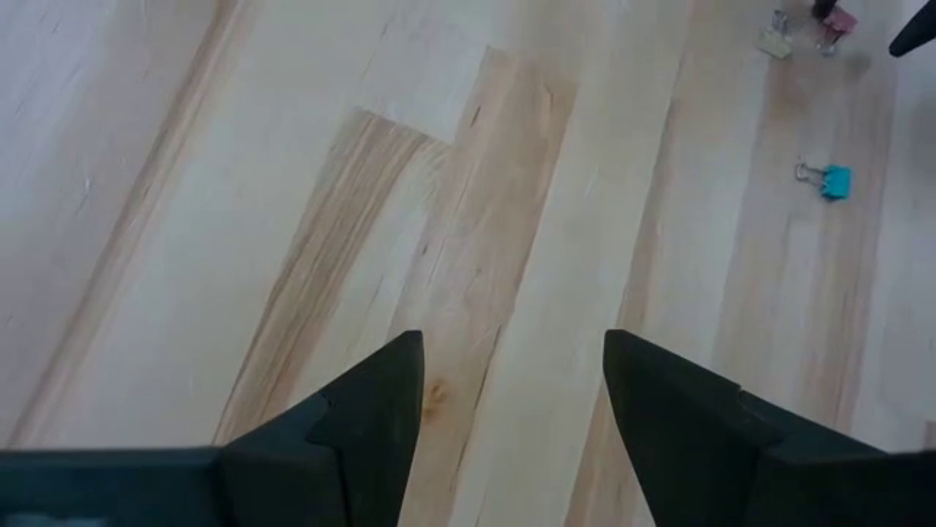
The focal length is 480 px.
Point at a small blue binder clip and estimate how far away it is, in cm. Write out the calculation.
Pixel: (829, 177)
Edges: (801, 180), (850, 184)
Size in pixels = √((850 - 801)² + (184 - 180)²) = 49 px
Actual size ≈ 2.4 cm
Distance = focal length · actual size / size in pixels = 480 · 2.4 / 49 = 23.5 cm
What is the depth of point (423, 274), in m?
0.182
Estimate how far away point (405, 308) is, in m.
0.179
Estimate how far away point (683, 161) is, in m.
0.213
